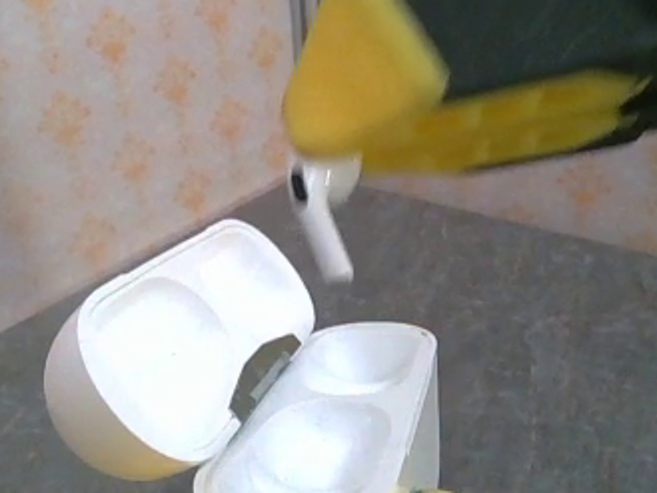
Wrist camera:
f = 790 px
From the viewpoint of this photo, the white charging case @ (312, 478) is 3.2 inches away.
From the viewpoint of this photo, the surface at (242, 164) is 36.6 inches away.
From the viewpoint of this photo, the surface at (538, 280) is 28.6 inches away.
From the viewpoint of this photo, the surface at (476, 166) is 7.1 inches away.
